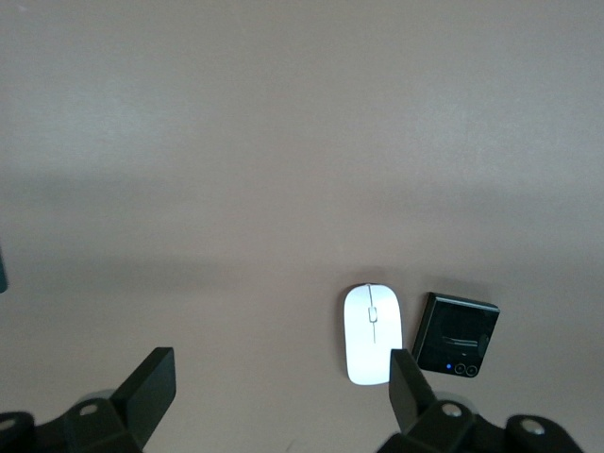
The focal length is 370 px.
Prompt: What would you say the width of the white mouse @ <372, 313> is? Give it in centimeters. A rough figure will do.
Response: 6 centimeters.

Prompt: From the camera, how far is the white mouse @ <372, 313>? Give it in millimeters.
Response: 362 millimeters.

